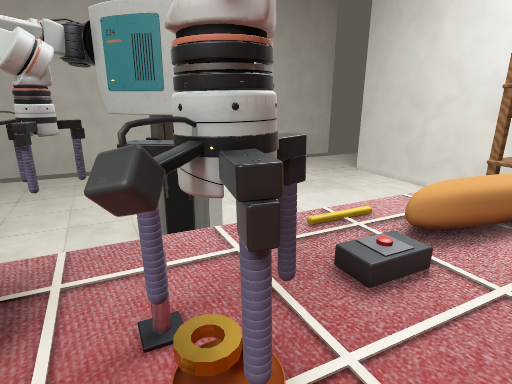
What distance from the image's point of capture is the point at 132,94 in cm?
90.5

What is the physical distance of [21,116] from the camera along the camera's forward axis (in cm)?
61.5

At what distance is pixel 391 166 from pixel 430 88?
42.45 inches

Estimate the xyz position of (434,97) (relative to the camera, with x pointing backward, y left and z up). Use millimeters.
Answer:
(-3691, -2060, 1091)

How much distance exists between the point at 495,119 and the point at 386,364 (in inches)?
147.42

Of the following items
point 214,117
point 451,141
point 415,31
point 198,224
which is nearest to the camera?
point 214,117

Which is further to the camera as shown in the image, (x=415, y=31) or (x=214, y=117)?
(x=415, y=31)

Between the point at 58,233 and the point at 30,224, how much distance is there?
0.388 m

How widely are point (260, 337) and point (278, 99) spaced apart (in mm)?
5823

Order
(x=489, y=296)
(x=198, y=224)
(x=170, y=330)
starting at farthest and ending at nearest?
(x=198, y=224) → (x=489, y=296) → (x=170, y=330)

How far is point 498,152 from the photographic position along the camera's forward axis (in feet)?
5.654

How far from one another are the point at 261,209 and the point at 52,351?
11.45 inches

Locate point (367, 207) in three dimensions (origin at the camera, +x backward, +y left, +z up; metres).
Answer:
(-0.674, -0.235, -0.033)

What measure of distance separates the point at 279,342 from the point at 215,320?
9.3 centimetres

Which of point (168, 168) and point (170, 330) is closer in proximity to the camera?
point (168, 168)

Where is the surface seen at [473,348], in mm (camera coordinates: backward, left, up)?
(-312, -212, -153)

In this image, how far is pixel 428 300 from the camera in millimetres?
387

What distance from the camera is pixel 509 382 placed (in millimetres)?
274

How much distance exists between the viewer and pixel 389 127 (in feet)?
14.114

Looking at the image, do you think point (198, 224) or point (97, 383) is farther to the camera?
point (198, 224)

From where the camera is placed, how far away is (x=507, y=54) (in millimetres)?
3005

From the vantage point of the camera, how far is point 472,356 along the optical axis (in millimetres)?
302

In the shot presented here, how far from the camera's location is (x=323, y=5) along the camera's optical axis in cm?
565.2
